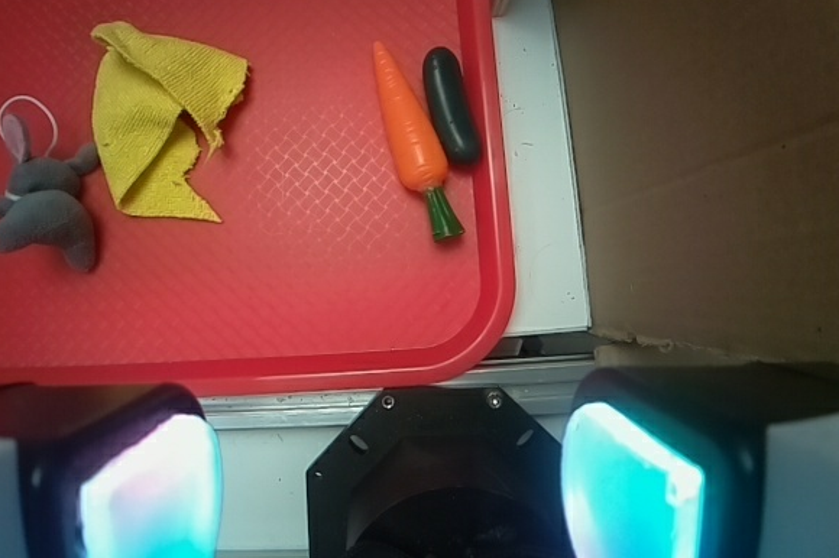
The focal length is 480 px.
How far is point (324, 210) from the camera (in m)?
0.288
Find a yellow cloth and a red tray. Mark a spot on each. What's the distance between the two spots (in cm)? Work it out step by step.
Yellow cloth: at (154, 126), depth: about 27.2 cm
Red tray: at (495, 148), depth: about 28.1 cm
Offset in the image plane: about 19.9 cm
Depth offset = 28.1 - 27.2 = 0.9 cm
Distance = sqrt(offset in the image plane^2 + depth offset^2) = sqrt(19.9^2 + 0.9^2) = 19.9 cm
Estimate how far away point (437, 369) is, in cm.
27.1
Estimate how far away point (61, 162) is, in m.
0.278
